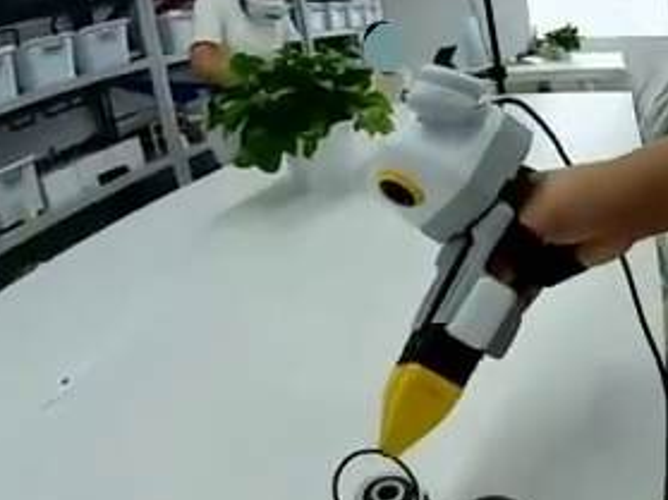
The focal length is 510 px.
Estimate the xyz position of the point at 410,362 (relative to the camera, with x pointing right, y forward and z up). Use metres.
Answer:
(0.036, 0.235, -0.053)

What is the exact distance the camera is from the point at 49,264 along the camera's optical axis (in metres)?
1.043

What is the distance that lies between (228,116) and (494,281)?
80.7cm

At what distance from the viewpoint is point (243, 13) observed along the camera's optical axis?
1588 mm

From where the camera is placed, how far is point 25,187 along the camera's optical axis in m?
2.074

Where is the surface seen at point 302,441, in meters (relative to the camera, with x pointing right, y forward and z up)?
(-0.026, 0.357, -0.140)

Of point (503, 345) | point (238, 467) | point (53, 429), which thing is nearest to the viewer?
point (503, 345)

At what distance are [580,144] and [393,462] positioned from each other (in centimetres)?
89.9

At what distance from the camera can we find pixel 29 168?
2.079 m

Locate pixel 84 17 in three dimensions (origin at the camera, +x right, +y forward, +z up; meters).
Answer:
(-1.556, 2.574, 1.399)

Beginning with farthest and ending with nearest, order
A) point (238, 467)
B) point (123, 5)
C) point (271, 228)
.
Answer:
point (123, 5) > point (271, 228) > point (238, 467)

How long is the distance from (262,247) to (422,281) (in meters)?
0.304

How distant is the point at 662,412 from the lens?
0.284m

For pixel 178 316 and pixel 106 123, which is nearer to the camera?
pixel 178 316

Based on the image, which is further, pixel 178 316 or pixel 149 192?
pixel 149 192

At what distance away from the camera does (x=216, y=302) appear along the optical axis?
62.1cm

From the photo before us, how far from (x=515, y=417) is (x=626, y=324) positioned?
154mm

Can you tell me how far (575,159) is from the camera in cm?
88.7

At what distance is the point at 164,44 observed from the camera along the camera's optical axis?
263.4 centimetres

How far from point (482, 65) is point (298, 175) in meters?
1.546

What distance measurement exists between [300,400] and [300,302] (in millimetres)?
181

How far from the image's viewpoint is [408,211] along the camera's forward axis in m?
0.279

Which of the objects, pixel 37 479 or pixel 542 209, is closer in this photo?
pixel 542 209
